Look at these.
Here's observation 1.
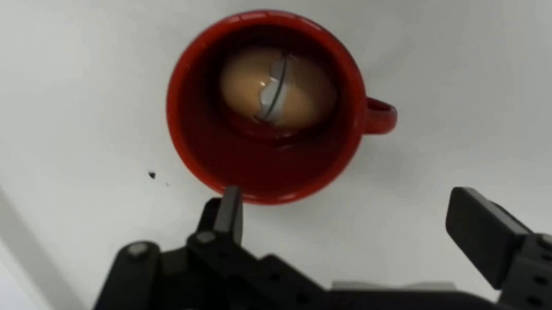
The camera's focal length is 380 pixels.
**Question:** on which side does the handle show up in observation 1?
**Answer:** Right

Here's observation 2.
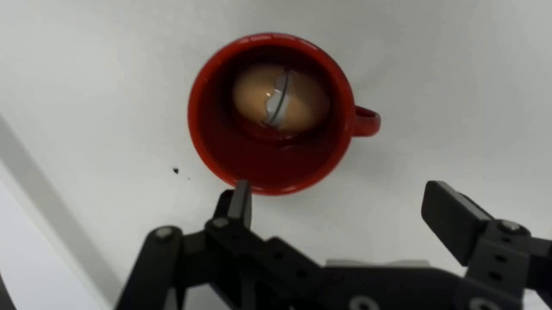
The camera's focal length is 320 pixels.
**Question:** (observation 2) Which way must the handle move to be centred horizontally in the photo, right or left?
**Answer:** Left

